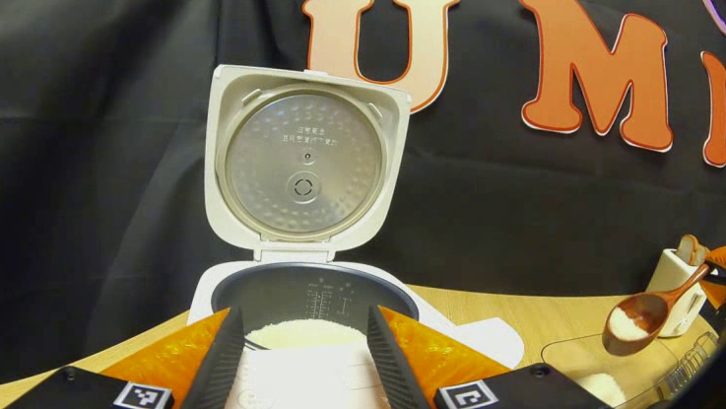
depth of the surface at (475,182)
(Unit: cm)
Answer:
57.5 centimeters
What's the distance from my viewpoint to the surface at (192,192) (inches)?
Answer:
26.1 inches
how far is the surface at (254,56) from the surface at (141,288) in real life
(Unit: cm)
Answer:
72.1 centimeters
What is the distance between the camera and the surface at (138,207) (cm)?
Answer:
56.0 centimeters
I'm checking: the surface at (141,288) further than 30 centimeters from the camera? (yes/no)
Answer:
yes
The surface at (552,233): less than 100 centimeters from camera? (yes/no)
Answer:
yes
